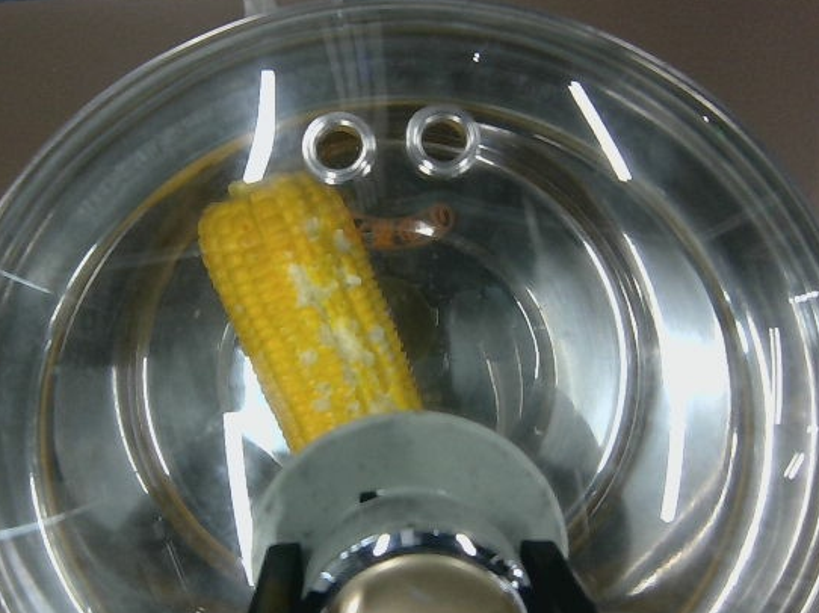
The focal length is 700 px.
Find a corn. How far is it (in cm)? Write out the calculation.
Pixel: (312, 313)
Edges: (234, 332), (375, 277)
Span in the image = sqrt((375 - 234)^2 + (332 - 277)^2) = 151 px
Real span ≈ 5.0 cm
Distance = focal length * real span / span in the image = 700 * 5.0 / 151 = 23.2 cm
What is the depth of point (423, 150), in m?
0.208
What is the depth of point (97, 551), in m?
0.218
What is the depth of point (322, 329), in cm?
22.2
